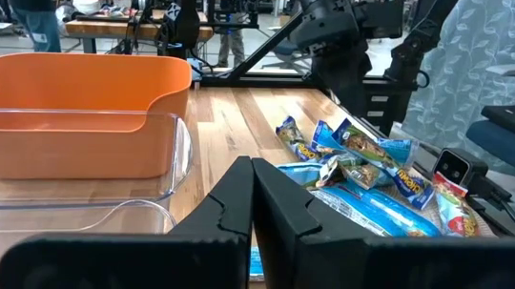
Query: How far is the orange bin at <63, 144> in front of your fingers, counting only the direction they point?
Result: around 21.8 cm
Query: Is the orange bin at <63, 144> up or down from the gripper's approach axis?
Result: down
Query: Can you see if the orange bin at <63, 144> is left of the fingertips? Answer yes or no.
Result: yes
